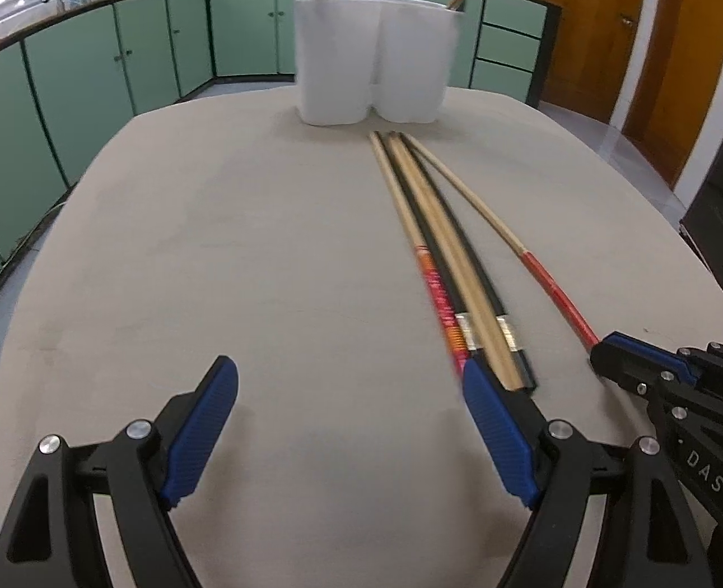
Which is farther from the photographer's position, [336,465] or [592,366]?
[592,366]

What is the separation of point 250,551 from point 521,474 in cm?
9.4

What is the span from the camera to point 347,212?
0.206m

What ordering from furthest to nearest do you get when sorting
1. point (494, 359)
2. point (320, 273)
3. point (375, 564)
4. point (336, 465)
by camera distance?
point (320, 273), point (494, 359), point (336, 465), point (375, 564)

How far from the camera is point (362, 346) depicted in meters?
0.150

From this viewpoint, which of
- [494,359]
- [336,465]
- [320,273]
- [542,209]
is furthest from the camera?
[542,209]

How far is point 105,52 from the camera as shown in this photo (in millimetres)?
847

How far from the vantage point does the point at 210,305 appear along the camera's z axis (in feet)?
0.516

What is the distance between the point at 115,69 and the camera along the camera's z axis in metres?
0.949

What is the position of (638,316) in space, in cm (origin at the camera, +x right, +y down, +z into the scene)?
(17.9, 1.8, 16.8)

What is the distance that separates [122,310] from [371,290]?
13.2 cm

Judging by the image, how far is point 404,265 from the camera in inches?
7.14

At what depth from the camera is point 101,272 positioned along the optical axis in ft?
0.537

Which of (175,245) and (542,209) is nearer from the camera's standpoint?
(175,245)

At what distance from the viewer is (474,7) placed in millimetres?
1310

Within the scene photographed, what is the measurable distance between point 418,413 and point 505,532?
63 millimetres

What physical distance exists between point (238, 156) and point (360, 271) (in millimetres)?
153

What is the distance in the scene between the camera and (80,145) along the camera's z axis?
94.2 cm

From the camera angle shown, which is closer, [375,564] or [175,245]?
[375,564]

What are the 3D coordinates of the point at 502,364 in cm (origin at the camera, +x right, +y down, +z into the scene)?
(6.3, 3.2, 14.2)

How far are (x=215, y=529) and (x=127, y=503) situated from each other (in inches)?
2.60

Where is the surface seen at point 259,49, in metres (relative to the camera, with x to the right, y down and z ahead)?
(-0.628, -1.512, 1.677)

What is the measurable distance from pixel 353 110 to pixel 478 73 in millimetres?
1886
